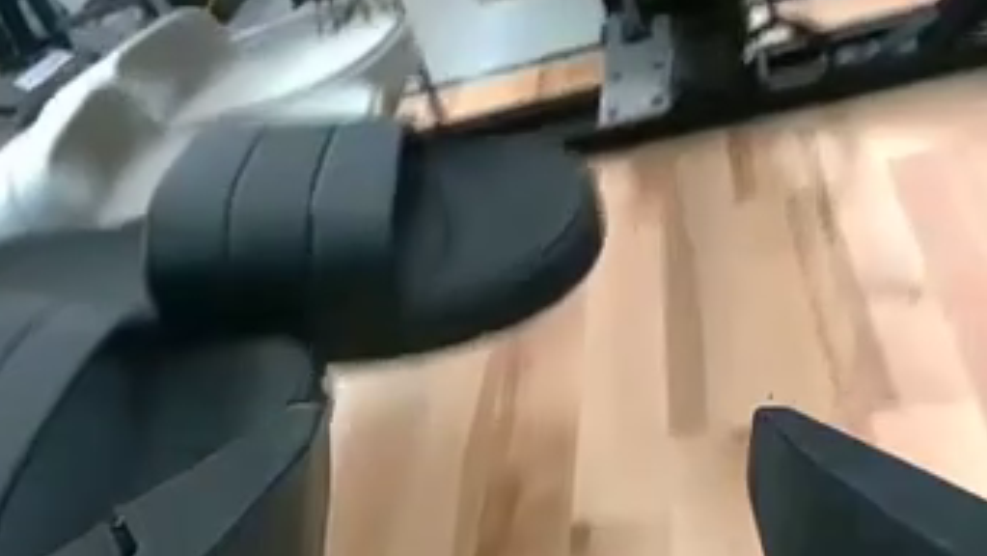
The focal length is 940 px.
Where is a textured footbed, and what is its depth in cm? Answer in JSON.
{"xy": [496, 195], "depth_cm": 32.7}
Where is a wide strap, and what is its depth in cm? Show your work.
Location: (270, 215)
Opposite edges: (149, 224), (395, 224)
Size in pixels = 395 − 149 = 246 px
Real size ≈ 8.1 cm
Distance = focal length × real size ÷ size in pixels = 940 × 8.1 ÷ 246 = 31.0 cm
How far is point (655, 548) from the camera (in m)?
0.40
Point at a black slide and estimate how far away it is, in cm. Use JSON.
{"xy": [374, 241], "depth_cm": 29.2}
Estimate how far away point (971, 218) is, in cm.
48.9
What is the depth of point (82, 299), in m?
0.33
